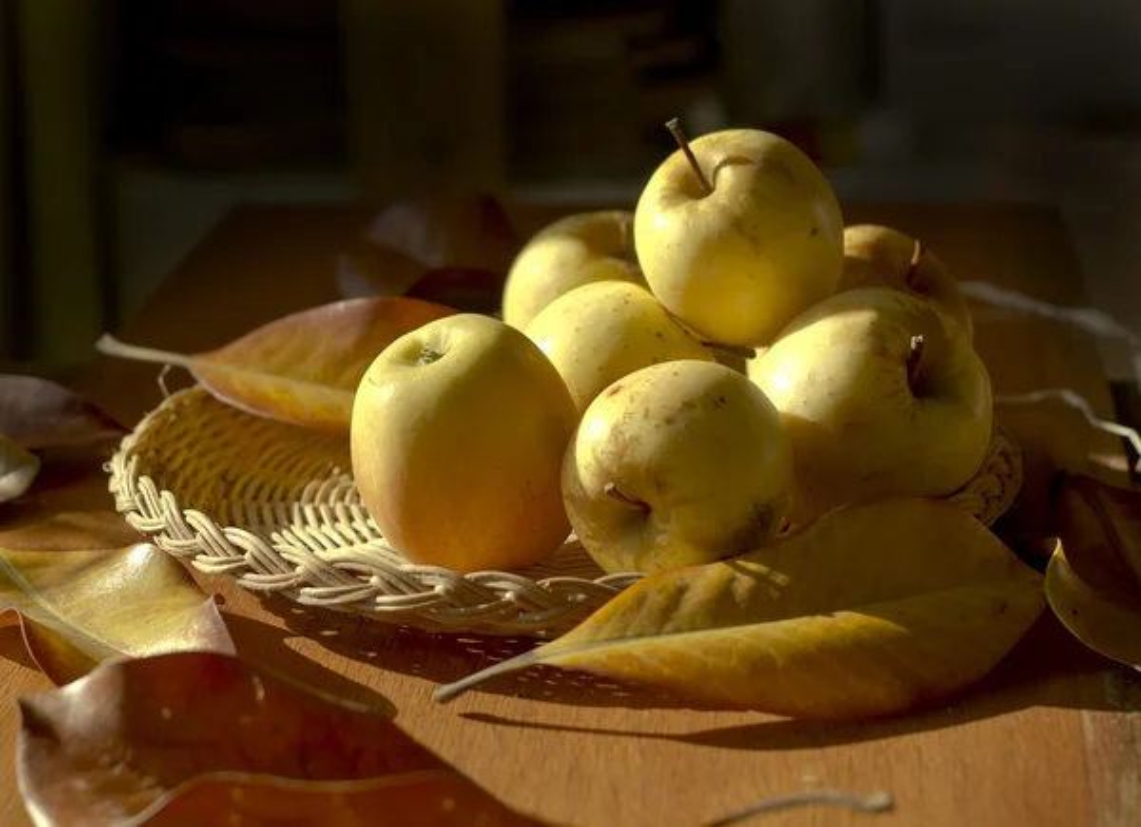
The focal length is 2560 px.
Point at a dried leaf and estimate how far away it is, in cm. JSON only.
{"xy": [818, 618], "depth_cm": 70.6}
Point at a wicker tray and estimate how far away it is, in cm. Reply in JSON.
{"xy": [329, 533], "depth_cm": 83.5}
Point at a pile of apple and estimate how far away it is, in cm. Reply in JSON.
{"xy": [677, 381], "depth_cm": 73.9}
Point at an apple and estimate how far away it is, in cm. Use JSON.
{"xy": [464, 445], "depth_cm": 75.9}
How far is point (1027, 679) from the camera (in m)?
0.727
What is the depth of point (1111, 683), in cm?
72.3
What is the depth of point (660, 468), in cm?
73.0
